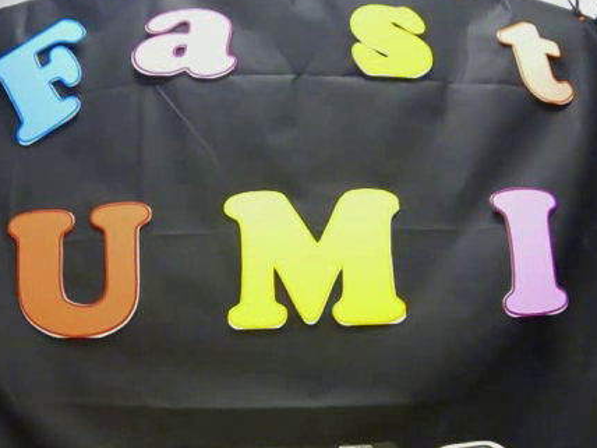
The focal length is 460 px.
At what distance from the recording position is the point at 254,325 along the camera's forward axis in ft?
2.532

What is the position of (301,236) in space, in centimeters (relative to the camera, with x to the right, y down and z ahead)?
(0.7, 2.5, 81.6)

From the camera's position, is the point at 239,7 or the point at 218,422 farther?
the point at 239,7

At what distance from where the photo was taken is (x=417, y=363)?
76.9cm

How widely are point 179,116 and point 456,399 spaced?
0.823 m

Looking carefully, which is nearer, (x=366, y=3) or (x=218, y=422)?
(x=218, y=422)

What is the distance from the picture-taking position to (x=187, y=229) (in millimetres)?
802

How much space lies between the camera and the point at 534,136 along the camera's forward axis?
89.4 centimetres

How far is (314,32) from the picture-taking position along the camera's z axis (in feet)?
2.985

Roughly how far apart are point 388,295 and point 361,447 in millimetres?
346

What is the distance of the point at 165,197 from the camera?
811mm

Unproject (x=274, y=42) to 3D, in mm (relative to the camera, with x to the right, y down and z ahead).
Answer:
(-35, -452, 897)

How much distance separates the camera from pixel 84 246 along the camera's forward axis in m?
0.779

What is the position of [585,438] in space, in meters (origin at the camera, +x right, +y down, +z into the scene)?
(0.658, 0.463, 0.719)

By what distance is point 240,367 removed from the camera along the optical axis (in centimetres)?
75.0

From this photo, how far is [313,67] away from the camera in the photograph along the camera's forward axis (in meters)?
0.891

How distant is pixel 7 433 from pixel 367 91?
110.6 centimetres

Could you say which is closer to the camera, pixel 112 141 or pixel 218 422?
pixel 218 422

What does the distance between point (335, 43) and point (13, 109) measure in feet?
2.345

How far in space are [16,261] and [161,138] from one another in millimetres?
403

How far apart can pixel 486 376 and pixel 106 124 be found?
0.940 m
